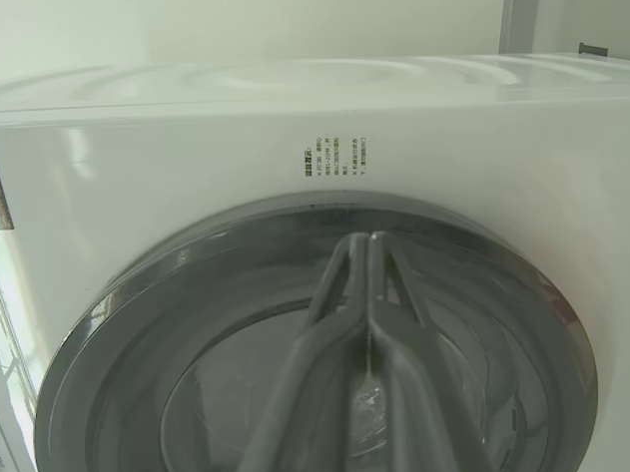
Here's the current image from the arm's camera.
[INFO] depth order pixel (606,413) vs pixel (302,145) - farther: pixel (606,413)
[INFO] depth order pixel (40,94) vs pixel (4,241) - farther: pixel (40,94)
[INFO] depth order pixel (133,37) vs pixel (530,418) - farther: pixel (133,37)
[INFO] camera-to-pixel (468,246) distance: 36.4 centimeters
